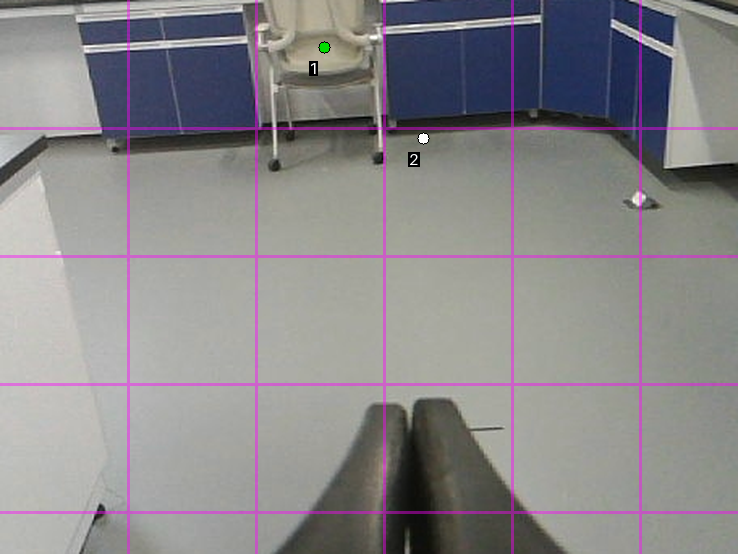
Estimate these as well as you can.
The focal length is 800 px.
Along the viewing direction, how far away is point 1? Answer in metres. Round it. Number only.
3.5

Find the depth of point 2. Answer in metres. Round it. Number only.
4.0

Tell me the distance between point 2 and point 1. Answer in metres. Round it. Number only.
0.8

